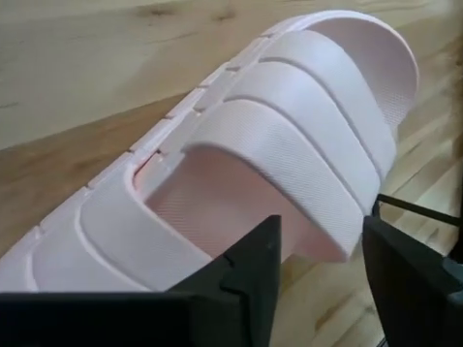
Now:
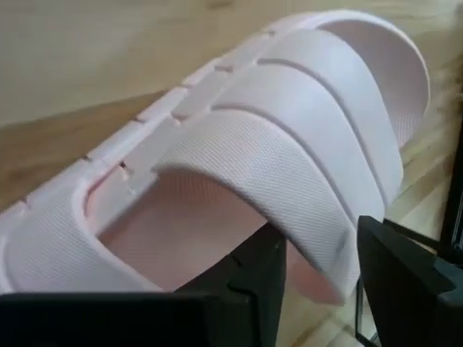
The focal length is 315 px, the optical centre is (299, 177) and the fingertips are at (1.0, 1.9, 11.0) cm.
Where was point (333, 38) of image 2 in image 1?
[319, 36]
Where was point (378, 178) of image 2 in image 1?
[370, 153]
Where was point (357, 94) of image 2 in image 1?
[343, 82]
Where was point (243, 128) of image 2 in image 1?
[249, 113]
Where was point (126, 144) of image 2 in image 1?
[160, 136]
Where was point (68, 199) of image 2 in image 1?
[121, 178]
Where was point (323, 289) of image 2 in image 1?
[329, 250]
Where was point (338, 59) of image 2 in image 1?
[323, 54]
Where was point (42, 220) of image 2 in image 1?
[104, 194]
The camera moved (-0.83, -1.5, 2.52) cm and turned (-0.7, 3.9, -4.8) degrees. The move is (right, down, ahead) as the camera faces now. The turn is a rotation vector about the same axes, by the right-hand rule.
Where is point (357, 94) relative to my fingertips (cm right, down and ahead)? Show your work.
Match in image 1: (343, 82)
Lens distortion: small
Corrected for the turn = (343, 82) rotated by (0.7, -3.9, 4.8) degrees = (329, 82)
Parallax in x = 329 - 357 = -28 px
Pixels from centre = 329 - 299 = 30 px
Depth = (focal length * move right - pixels from centre * move ahead) / parallax = (315 * (-0.83) - 30 * 2.52) / (-28) = (-261.45 - 75.6) / (-28) = -337.05 / (-28) = 12.0 cm
Right of the camera = (x - centre x) * depth / focal length = (357 - 299) * 12.0 / 315 = 2.2 cm
Down from the camera = (y - centre y) * depth / focal length = (94 - 177) * 12.0 / 315 = -3.2 cm
Offset = (right, down, depth) - fingertips = (2.2, -3.2, 12.0) - (1.0, 1.9, 11.0) = (1.2, -5.1, 1.0) cm
Between the fingers? no
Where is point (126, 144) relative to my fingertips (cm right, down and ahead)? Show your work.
Match in image 1: (160, 136)
Lens distortion: small
Corrected for the turn = (160, 136) rotated by (0.7, -3.9, 4.8) degrees = (138, 118)
Parallax in y = 118 - 144 = -26 px
Pixels from centre = 118 - 177 = -59 px
Depth = (focal length * move down - pixels from centre * move ahead) / parallax = (315 * (-1.5) - (-59) * 2.52) / (-26) = (-472.5 - (-148.68)) / (-26) = -323.82 / (-26) = 12.5 cm
Right of the camera = (x - centre x) * depth / focal length = (126 - 299) * 12.5 / 315 = -6.9 cm
Down from the camera = (y - centre y) * depth / focal length = (144 - 177) * 12.5 / 315 = -1.3 cm
Offset = (right, down, depth) - fingertips = (-6.9, -1.3, 12.5) - (1.0, 1.9, 11.0) = (-7.9, -3.2, 1.5) cm
Between the fingers? no
